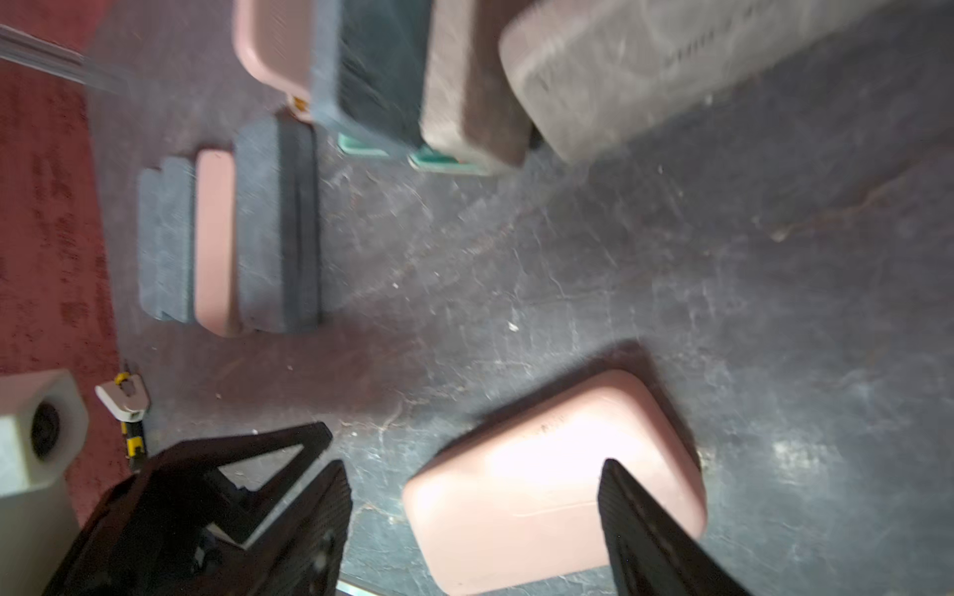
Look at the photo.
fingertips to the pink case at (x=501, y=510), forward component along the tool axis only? roughly 51 mm
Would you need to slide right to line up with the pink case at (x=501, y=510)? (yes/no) yes
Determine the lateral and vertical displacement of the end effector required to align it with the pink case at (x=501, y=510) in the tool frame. right by 15 mm, then down by 92 mm
